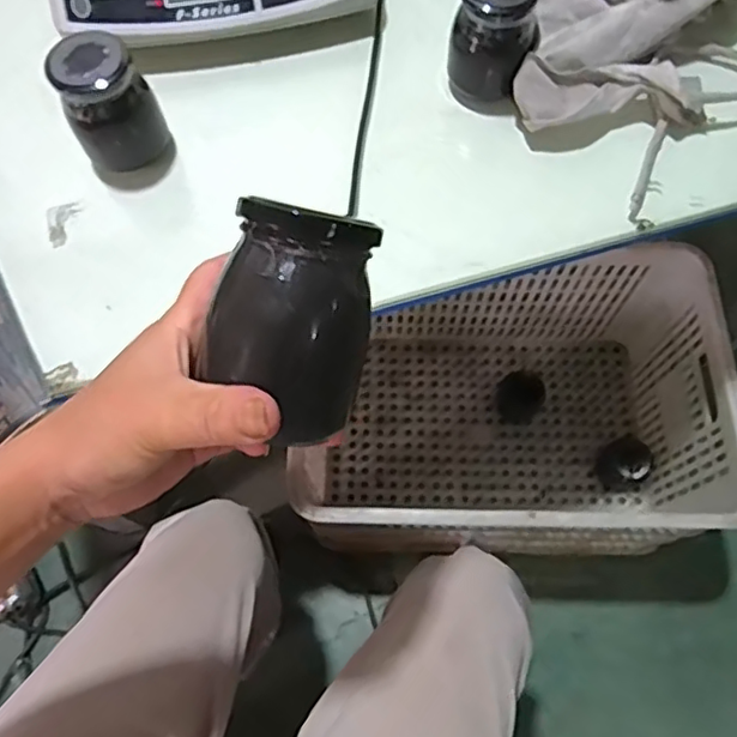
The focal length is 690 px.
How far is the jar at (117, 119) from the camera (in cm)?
52.0
